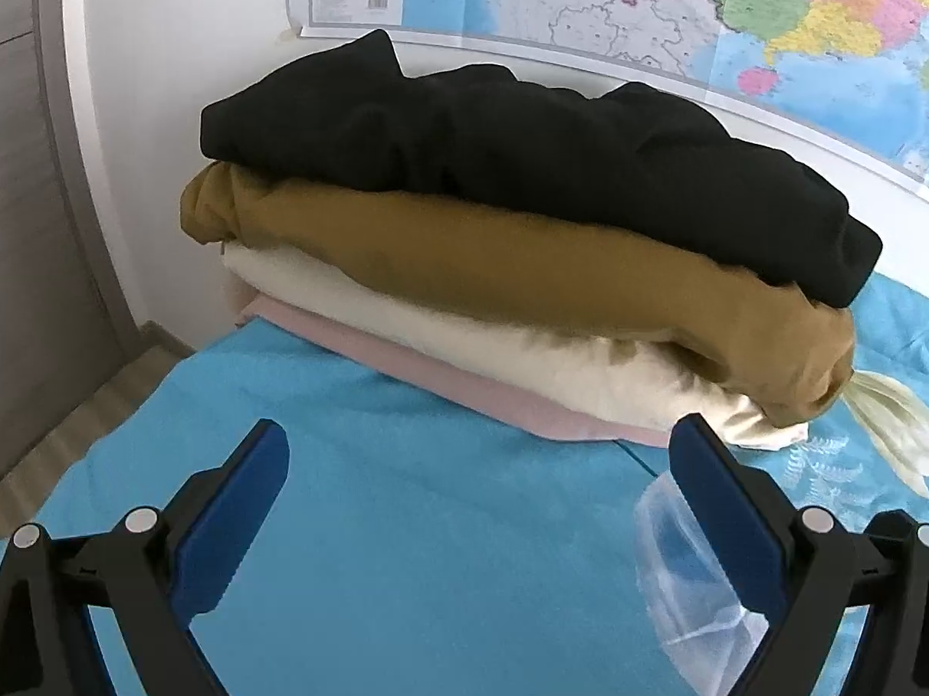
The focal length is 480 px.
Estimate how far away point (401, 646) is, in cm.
15.3
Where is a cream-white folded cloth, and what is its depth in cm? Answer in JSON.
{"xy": [474, 352], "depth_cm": 23.4}
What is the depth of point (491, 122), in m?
0.220
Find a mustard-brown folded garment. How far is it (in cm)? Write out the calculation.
Pixel: (512, 268)
Edge pixels: (504, 324), (538, 216)
Size in the image = √((538 − 504)² + (324 − 216)²) = 113 px
Physical size ≈ 5.4 cm
Depth = focal length × physical size ÷ size in the image = 480 × 5.4 ÷ 113 = 22.9 cm
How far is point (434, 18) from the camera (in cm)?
42.8
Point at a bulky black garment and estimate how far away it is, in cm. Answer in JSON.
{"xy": [535, 168], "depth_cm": 21.0}
